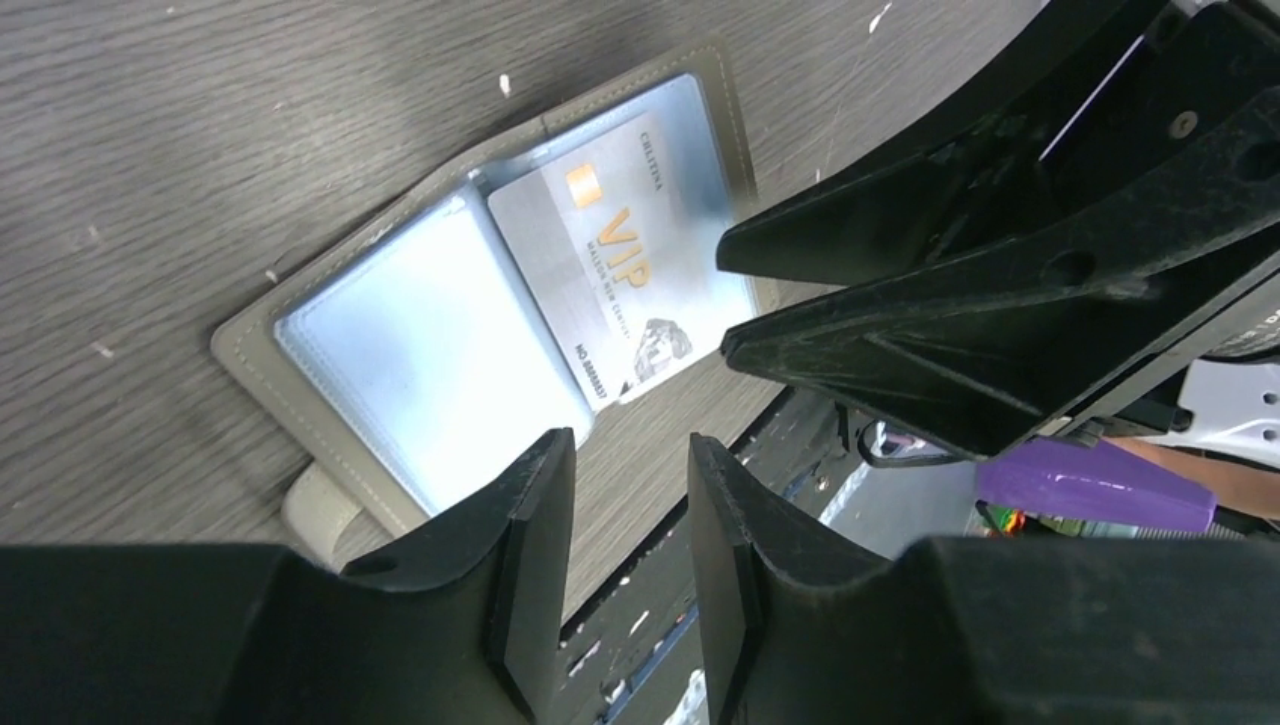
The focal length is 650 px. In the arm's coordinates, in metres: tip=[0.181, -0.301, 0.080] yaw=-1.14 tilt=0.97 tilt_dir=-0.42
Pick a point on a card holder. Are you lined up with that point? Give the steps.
Card holder: at (406, 459)
Where the gripper would land if lowered vertically: (476, 388)
Gap right in the picture ≈ -0.022 m
Gap up in the picture ≈ -0.015 m
Picture right, in the arm's axes = (cos(yaw), sin(yaw)) = (cos(-1.14), sin(-1.14)) = (0.418, -0.909)
Picture up, in the arm's axes = (-sin(yaw), cos(yaw)) = (0.909, 0.418)
Move = gap right × picture right + gap up × picture up = -0.022 × (0.418, -0.909) + (-0.015) × (0.909, 0.418) = (-0.023, 0.014) m
Target = tip + move = (0.181, -0.301) + (-0.023, 0.014) = (0.158, -0.287) m
Distance to move = √((-0.023)² + 0.014²) = 0.027 m
Lined up (within 0.02 m)? 0.027 ≥ 0.02, so no
